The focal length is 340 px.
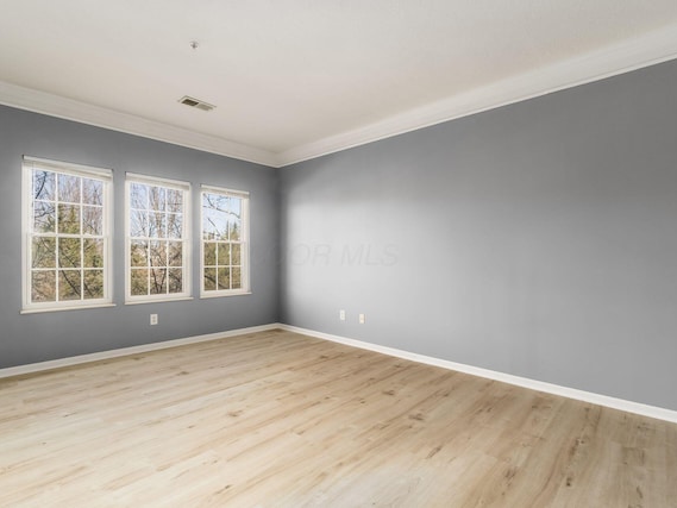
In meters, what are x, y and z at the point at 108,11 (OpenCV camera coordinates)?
(-1.53, -1.62, 2.22)

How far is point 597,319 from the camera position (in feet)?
9.59

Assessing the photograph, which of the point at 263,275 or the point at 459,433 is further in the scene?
the point at 263,275

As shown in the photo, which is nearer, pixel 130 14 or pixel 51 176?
pixel 130 14

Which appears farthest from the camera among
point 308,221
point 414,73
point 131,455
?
point 308,221

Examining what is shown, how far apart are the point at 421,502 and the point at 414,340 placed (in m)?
2.37

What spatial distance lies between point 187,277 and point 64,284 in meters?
1.34

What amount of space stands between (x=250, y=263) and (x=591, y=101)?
441cm

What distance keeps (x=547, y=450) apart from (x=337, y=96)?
11.2 ft

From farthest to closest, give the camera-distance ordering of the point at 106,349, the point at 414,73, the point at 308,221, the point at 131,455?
1. the point at 308,221
2. the point at 106,349
3. the point at 414,73
4. the point at 131,455

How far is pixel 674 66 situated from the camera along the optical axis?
8.71ft

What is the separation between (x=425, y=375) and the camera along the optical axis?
11.5 feet

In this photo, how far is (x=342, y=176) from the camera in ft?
15.7

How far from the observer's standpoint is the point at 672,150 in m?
2.65

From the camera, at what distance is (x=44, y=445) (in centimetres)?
205

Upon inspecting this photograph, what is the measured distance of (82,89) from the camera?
328cm

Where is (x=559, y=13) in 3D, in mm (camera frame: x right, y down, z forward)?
(1487, -1624, 2393)

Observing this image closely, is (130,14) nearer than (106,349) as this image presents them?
Yes

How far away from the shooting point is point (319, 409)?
2658 millimetres

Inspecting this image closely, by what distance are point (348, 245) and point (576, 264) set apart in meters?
2.54

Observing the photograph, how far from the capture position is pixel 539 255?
3.20 metres

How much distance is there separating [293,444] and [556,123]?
11.0 feet

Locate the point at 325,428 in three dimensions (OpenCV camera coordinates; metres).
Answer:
(-0.10, 1.20, 2.36)
